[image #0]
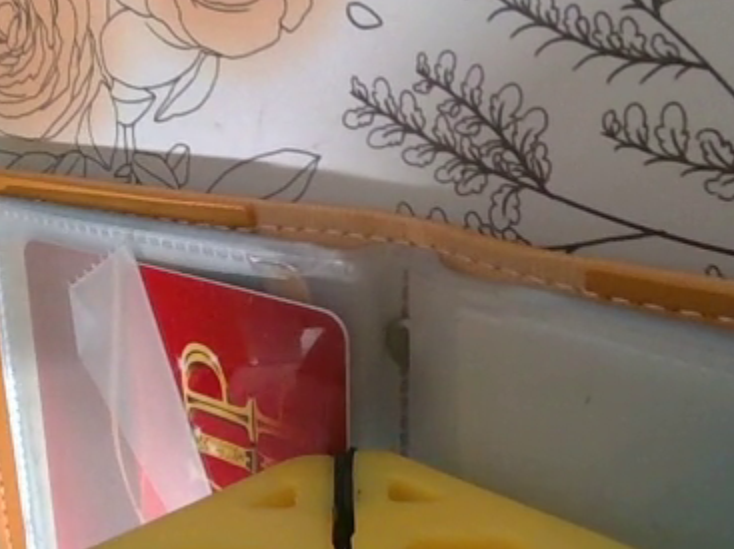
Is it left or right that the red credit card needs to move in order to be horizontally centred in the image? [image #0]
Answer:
right
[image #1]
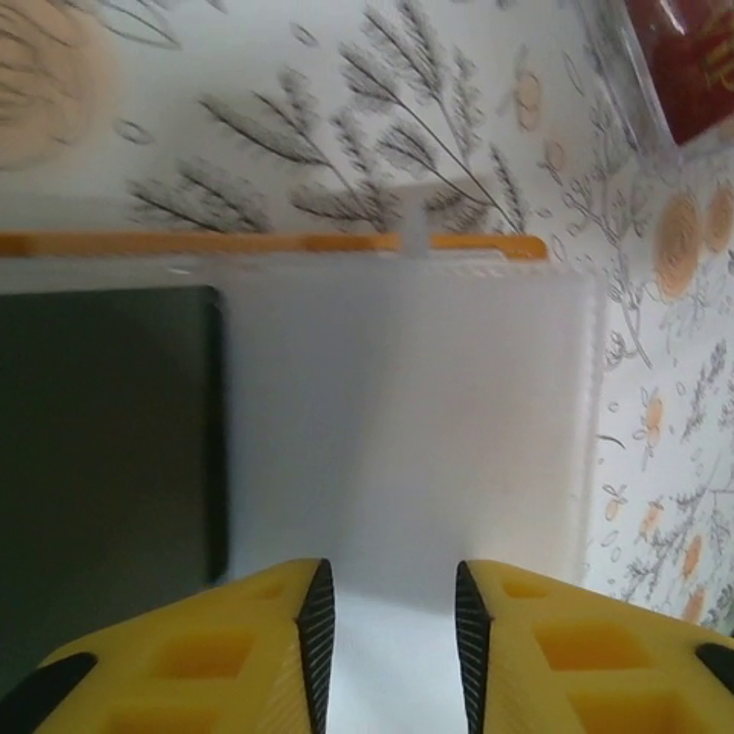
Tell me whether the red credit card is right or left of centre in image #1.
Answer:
right
